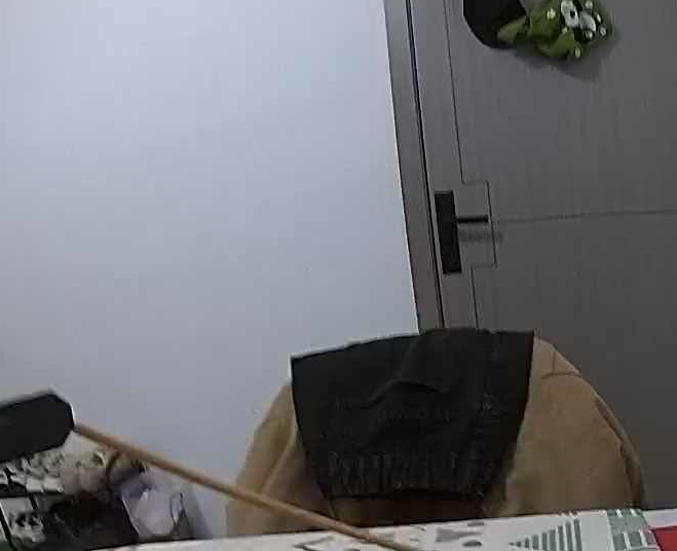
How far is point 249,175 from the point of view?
1901mm

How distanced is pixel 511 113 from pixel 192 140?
0.95m

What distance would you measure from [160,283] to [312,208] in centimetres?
54.7

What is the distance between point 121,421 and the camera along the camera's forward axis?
2.08 m

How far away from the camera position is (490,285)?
1775 millimetres

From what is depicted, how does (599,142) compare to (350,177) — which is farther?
(350,177)

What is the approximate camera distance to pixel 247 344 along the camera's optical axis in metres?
1.95

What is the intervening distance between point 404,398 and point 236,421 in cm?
134.7

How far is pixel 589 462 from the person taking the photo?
2.109 ft

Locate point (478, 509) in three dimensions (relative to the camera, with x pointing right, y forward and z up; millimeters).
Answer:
(157, 676, -267)

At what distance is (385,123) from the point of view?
5.909ft

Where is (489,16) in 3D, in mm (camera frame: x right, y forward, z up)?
(370, 1663, 752)

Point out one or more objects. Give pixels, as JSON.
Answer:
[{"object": "chopstick", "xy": [252, 497]}]

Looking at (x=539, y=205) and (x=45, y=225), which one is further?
(x=45, y=225)

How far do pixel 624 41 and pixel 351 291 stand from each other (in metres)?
1.08

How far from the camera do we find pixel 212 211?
1936mm

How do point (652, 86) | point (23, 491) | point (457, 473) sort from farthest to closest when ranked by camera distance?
1. point (23, 491)
2. point (652, 86)
3. point (457, 473)

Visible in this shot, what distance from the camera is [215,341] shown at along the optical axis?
6.478 ft
